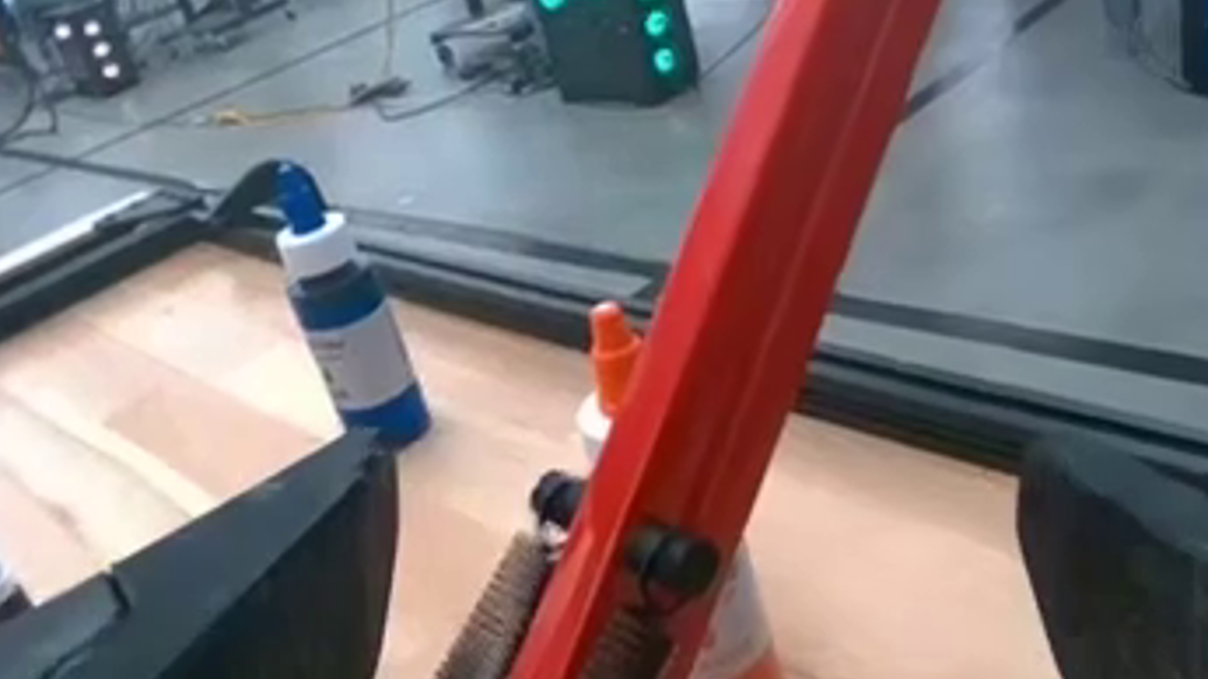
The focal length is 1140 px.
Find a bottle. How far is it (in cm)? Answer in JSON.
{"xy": [348, 320], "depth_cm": 43.3}
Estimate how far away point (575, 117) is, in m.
3.550
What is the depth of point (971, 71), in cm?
317.6
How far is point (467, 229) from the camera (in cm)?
297.9
